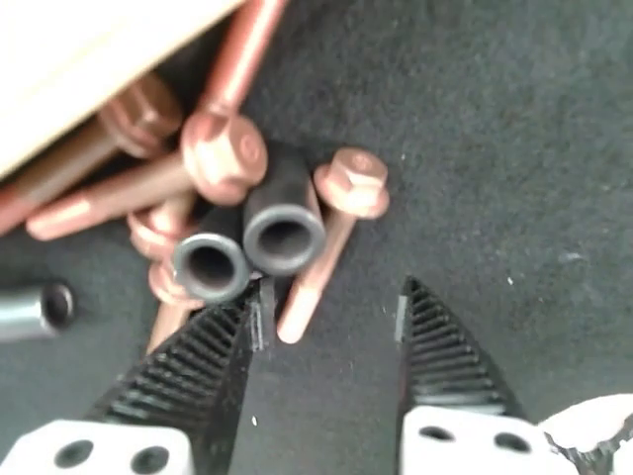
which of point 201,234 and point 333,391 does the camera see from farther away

point 333,391

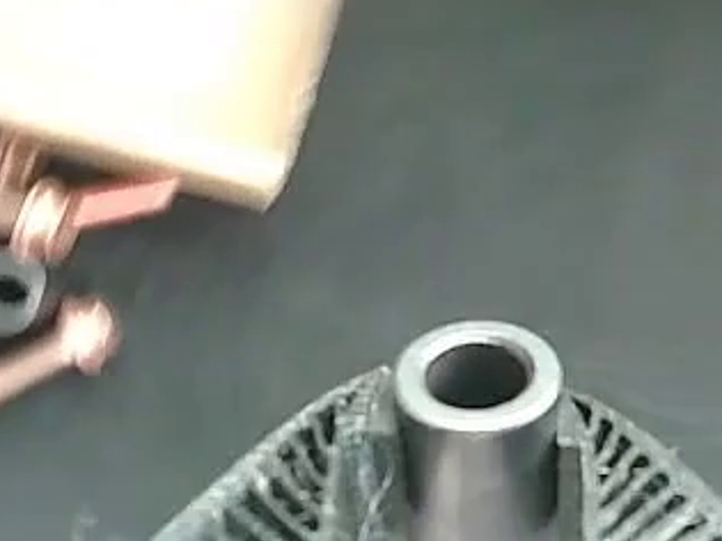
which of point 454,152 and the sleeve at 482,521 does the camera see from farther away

point 454,152

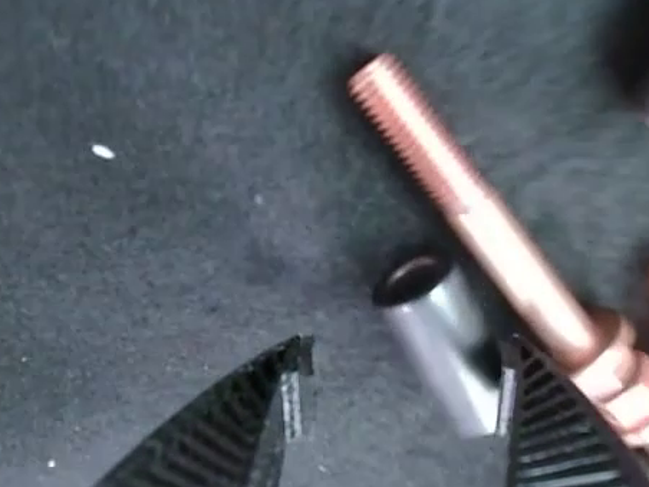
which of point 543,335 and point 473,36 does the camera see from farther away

point 543,335

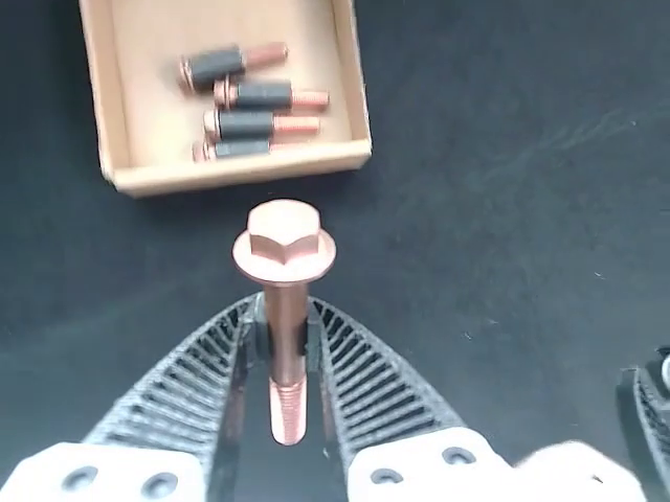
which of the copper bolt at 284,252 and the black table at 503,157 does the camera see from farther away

black table

